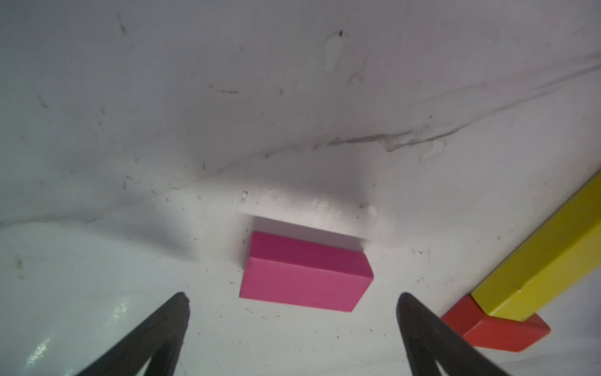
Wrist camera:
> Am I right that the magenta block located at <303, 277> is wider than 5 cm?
no
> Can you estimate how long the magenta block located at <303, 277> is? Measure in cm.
Probably 6.0 cm.
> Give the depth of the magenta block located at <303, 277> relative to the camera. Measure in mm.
Close to 97 mm.
